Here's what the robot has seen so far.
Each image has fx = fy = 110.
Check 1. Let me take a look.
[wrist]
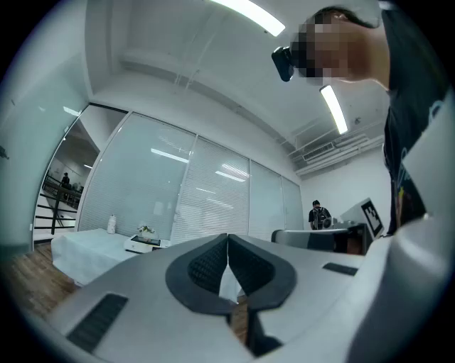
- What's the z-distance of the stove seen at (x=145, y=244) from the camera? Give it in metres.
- 0.57 meters.
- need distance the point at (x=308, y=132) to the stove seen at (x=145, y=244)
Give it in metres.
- 3.86 meters.
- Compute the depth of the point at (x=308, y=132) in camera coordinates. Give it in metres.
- 2.45 meters.
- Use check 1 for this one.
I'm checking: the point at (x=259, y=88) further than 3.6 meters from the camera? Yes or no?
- No.
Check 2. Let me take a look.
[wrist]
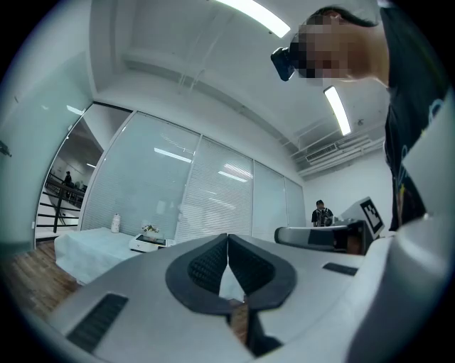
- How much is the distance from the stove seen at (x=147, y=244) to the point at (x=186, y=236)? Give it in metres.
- 0.57 meters.
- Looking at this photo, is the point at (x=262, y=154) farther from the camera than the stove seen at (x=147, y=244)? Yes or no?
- Yes.
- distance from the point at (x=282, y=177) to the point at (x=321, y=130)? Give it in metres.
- 1.79 meters.
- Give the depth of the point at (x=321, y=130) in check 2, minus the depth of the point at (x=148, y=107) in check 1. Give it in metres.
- 0.96 meters.
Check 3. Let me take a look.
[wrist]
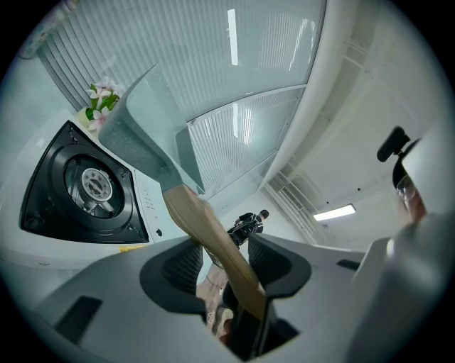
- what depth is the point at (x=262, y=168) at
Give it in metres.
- 1.97 meters.
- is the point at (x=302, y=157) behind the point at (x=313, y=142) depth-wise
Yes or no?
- Yes.
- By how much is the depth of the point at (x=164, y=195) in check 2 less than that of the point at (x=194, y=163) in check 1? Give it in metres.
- 0.35 meters.
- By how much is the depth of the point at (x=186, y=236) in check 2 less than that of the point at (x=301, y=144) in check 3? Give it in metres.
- 1.29 meters.
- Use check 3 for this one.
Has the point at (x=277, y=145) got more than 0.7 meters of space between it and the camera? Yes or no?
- Yes.
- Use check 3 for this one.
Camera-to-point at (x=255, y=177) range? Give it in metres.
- 2.14 meters.
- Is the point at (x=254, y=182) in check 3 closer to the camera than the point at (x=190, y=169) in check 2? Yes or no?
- No.
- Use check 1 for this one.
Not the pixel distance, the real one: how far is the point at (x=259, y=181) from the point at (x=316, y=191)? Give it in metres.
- 2.16 meters.
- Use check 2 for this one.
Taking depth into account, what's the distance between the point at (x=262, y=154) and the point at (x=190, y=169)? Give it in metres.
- 1.67 meters.
